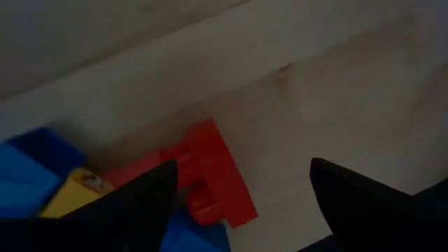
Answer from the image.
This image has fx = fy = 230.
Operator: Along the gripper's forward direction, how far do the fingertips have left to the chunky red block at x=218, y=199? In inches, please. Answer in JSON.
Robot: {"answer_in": 0.7}
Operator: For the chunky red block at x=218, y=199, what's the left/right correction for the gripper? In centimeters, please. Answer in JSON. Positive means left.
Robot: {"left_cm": 1.4}
